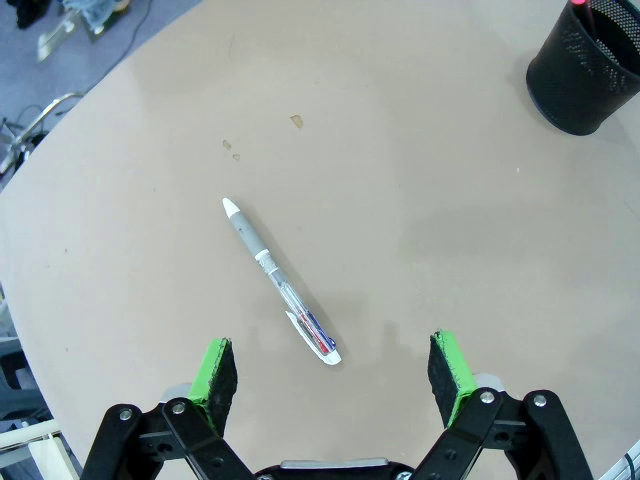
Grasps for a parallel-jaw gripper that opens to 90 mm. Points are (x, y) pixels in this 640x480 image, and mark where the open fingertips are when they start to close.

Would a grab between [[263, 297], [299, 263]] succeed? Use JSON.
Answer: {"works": true}

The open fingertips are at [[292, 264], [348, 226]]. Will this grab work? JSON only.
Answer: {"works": false, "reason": "misses"}

